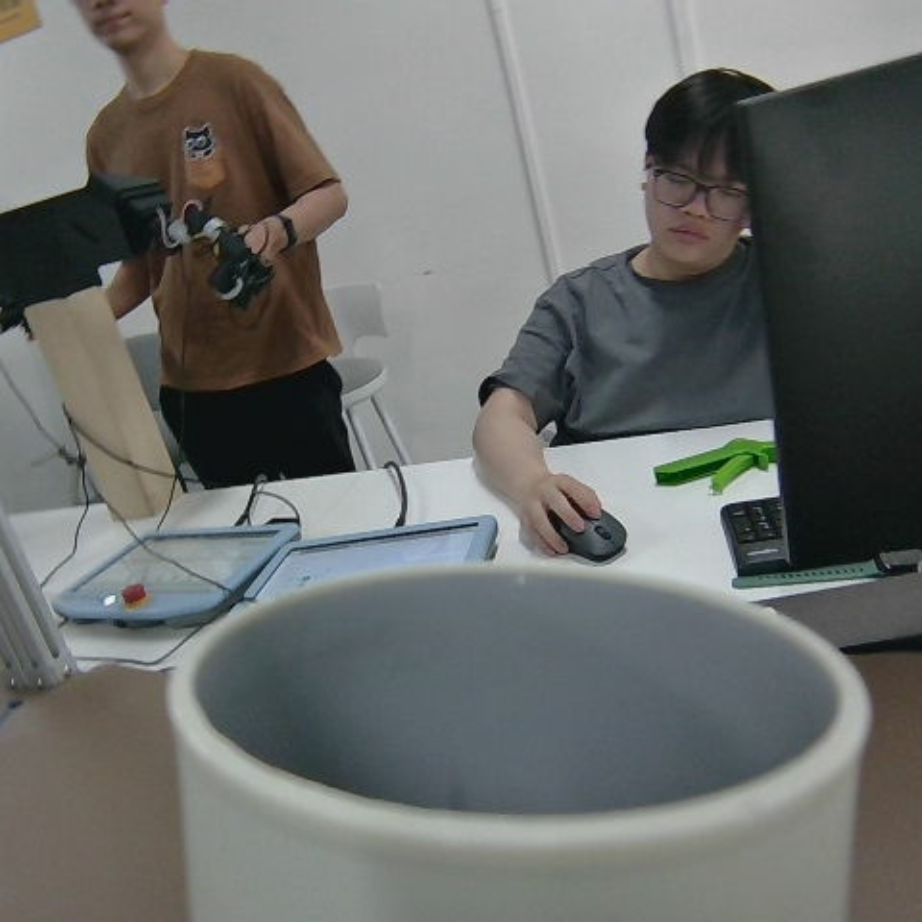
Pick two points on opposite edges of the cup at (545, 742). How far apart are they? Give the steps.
Physical span ≈ 8.2 cm
Opposite edges: (177, 742), (863, 742)
Apparent span = 863 − 177 = 686 px
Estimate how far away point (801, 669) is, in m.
0.126
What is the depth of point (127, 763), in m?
0.676
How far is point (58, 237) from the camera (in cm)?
135.6
